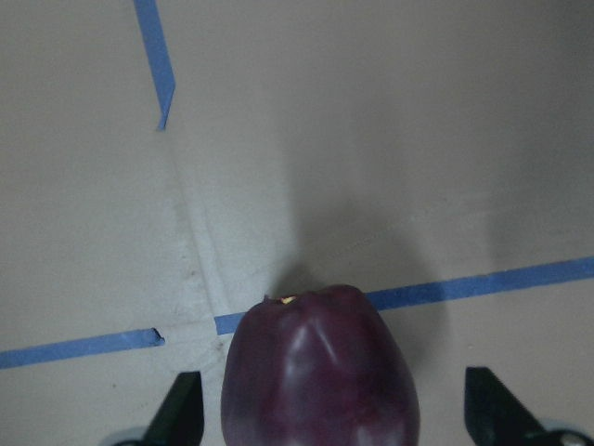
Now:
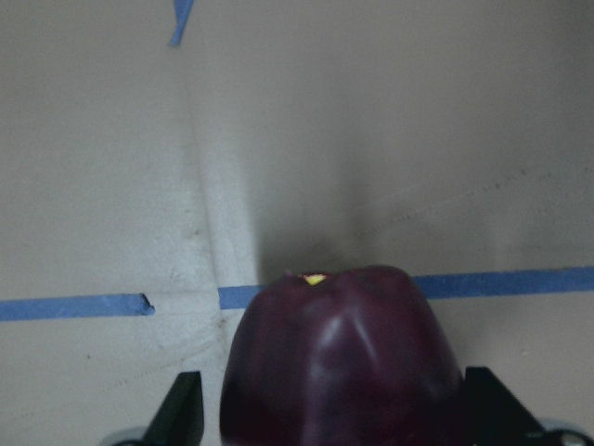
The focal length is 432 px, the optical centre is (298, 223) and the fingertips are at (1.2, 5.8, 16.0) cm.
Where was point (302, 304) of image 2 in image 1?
[277, 319]
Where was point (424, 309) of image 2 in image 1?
[373, 316]
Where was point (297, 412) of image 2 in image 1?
[277, 404]
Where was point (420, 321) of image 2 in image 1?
[370, 324]
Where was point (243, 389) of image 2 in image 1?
[236, 392]
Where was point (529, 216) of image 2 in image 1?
[455, 233]
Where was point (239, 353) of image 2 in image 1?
[232, 364]
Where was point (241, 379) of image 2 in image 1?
[234, 385]
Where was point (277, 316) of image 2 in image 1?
[258, 331]
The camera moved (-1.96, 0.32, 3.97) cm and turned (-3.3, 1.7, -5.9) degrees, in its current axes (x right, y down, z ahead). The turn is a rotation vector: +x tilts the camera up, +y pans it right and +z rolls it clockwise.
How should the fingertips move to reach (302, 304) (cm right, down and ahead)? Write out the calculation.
Match in image 1: (277, 319)
Lens distortion: small
With the camera's turn undone = (277, 319) rotated by (3.3, -1.7, 5.9) degrees = (256, 290)
Shift in x = 256 − 302 = -46 px
Pixels from centre = 256 − 298 = -42 px
Depth = (focal length × move right − pixels from centre × move ahead) / shift = (432 × (-1.96) − (-42) × 3.97) / (-46) = (-846.72 − (-166.74)) / (-46) = -679.98 / (-46) = 14.8 cm
Right of the camera = (x − centre x) × depth / focal length = (302 − 298) × 14.8 / 432 = 0.1 cm
Down from the camera = (y − centre y) × depth / focal length = (304 − 223) × 14.8 / 432 = 2.8 cm
From the fingertips = (right, down, depth) − fingertips = (0.1, 2.8, 14.8) − (1.2, 5.8, 16.0) = (-1.1, -3.0, -1.2) cm
Between the fingers? no
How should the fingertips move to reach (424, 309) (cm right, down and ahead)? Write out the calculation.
Match in image 1: (373, 316)
Lens distortion: small
With the camera's turn undone = (373, 316) rotated by (3.3, -1.7, 5.9) degrees = (351, 296)
Shift in x = 351 − 424 = -73 px
Pixels from centre = 351 − 298 = 53 px
Depth = (focal length × move right − pixels from centre × move ahead) / shift = (432 × (-1.96) − 53 × 3.97) / (-73) = (-846.72 − 210.41) / (-73) = -1057.13 / (-73) = 14.5 cm
Right of the camera = (x − centre x) × depth / focal length = (424 − 298) × 14.5 / 432 = 4.2 cm
Down from the camera = (y − centre y) × depth / focal length = (309 − 223) × 14.5 / 432 = 2.9 cm
From the fingertips = (right, down, depth) − fingertips = (4.2, 2.9, 14.5) − (1.2, 5.8, 16.0) = (3.0, -2.9, -1.5) cm
Between the fingers? no
